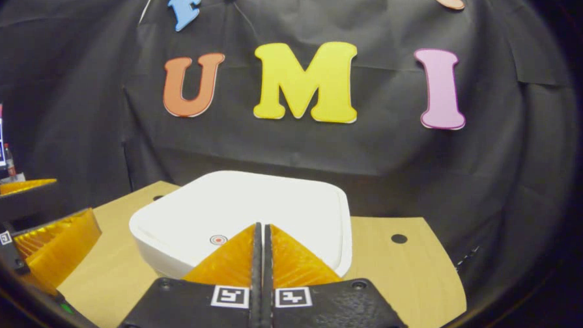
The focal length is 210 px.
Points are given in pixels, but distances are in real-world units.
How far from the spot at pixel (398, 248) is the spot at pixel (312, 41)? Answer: roughly 77.8 centimetres
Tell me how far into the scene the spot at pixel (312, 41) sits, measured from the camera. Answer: Around 56.8 centimetres.
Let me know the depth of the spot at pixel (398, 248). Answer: Estimated at 49.7 centimetres.
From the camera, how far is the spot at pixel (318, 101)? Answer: Close to 61.9 centimetres.
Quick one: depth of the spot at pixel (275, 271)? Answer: About 9.2 centimetres.
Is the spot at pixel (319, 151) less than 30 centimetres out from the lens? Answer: no
